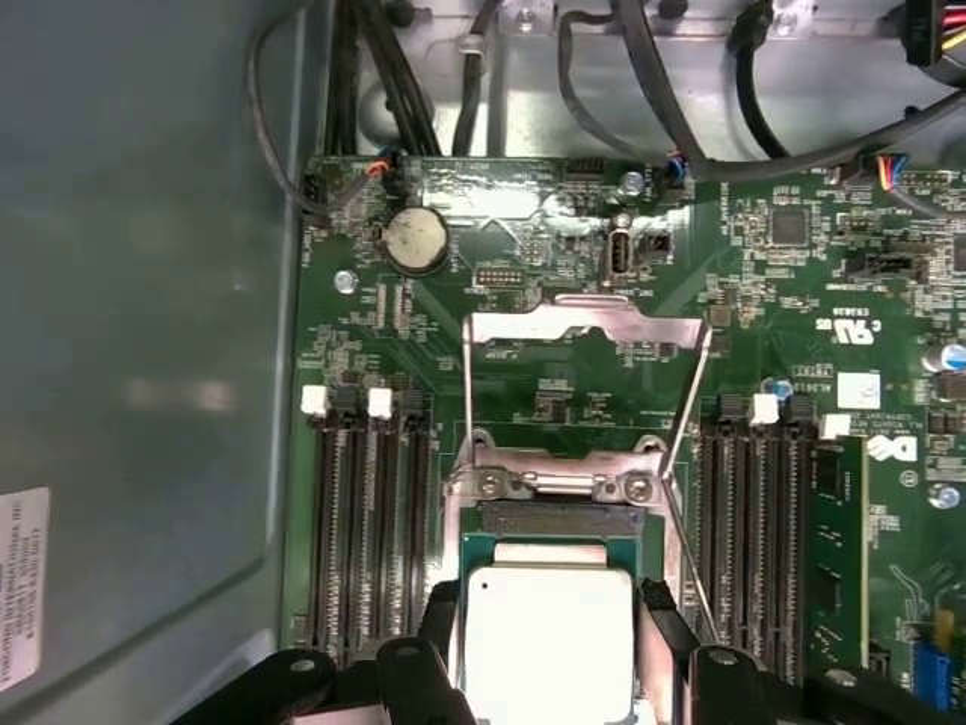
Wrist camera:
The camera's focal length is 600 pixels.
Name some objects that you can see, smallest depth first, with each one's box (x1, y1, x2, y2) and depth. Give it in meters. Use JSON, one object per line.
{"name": "black cable", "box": [611, 0, 966, 183], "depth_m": 0.146}
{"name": "black cable", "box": [246, 0, 370, 216], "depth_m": 0.166}
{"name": "black cable", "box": [888, 184, 966, 221], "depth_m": 0.178}
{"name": "green motherboard", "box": [284, 159, 966, 707], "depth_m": 0.179}
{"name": "blue connector", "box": [912, 642, 951, 711], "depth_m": 0.180}
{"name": "black RAM slot", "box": [774, 423, 817, 684], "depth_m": 0.183}
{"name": "black RAM slot", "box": [761, 429, 789, 663], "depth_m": 0.186}
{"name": "black RAM slot", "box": [718, 427, 750, 648], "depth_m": 0.186}
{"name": "metal CPU socket bracket", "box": [444, 295, 711, 601], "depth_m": 0.186}
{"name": "black RAM slot", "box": [741, 427, 768, 659], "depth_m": 0.187}
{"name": "black RAM slot", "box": [696, 423, 724, 606], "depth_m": 0.189}
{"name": "black RAM slot", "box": [337, 414, 367, 666], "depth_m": 0.192}
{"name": "black RAM slot", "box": [368, 418, 398, 639], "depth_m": 0.192}
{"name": "black RAM slot", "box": [306, 417, 337, 649], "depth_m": 0.192}
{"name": "black RAM slot", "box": [401, 414, 430, 634], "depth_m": 0.192}
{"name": "black cable", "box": [356, 0, 442, 156], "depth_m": 0.210}
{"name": "black cable", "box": [356, 12, 426, 156], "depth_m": 0.214}
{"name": "black cable", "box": [557, 11, 648, 160], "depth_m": 0.216}
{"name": "black cable", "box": [451, 0, 501, 156], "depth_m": 0.219}
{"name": "black cable", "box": [340, 0, 359, 156], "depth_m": 0.219}

